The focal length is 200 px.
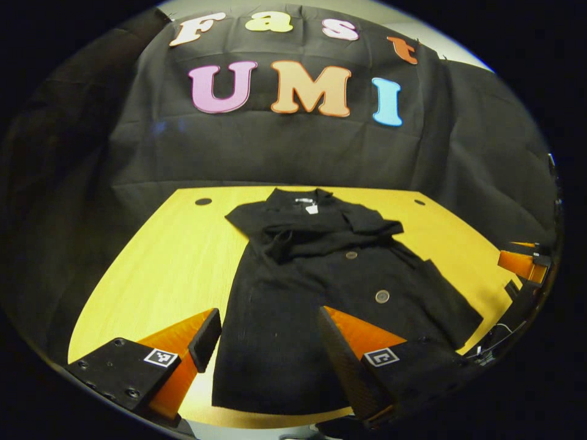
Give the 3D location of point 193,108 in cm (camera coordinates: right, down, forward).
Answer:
(-39.7, -53.5, 60.1)

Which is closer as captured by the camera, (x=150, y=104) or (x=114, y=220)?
(x=150, y=104)

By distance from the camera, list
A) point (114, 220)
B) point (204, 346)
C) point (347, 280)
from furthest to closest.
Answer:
point (114, 220) > point (347, 280) > point (204, 346)

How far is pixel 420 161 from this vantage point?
76.8cm

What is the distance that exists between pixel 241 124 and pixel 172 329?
800 mm

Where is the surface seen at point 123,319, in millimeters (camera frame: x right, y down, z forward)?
(-223, 156, 149)

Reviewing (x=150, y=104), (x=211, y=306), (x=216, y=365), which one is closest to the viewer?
(x=216, y=365)

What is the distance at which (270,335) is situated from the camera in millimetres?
184

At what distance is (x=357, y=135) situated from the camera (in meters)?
0.75

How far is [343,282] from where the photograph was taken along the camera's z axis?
26.0 cm

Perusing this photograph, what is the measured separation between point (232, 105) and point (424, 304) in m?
0.90

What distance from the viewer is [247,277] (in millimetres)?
265

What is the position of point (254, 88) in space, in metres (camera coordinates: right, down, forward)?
(-0.137, -0.602, 0.600)

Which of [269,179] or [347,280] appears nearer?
[347,280]

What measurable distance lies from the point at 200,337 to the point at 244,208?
40.9 cm

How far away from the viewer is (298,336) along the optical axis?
0.611 ft

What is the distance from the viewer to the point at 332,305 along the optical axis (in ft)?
0.75

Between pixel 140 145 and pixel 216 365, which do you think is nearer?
pixel 216 365

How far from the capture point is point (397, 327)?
0.19 meters

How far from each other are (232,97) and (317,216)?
66.1 centimetres

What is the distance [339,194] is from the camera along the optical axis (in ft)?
2.15

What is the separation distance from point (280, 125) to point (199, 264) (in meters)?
0.68

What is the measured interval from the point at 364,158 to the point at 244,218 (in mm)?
657
